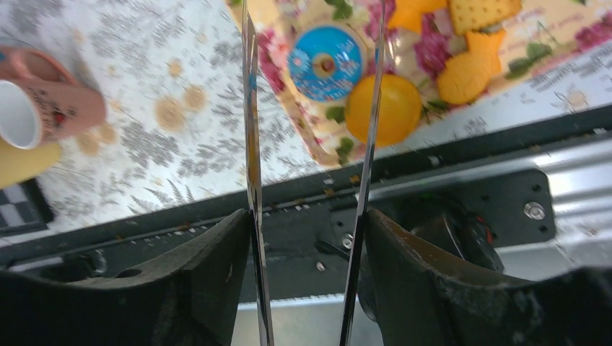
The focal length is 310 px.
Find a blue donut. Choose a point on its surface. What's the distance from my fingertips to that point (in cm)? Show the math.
Where the fingertips would meet: at (307, 215), depth ≈ 14.9 cm
Blue donut: at (328, 40), depth ≈ 25.2 cm
Forward = object depth - fingertip depth = 25.2 - 14.9 = 10.3 cm
Right of the fingertips ≈ 1.6 cm
Down from the fingertips ≈ -12.9 cm
Distance = sqrt(forward^2 + right^2 + down^2) = sqrt(10.3^2 + 1.6^2 + (-12.9)^2) = 16.6 cm
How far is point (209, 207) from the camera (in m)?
0.404
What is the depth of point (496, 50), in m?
0.237
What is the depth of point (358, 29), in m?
0.271
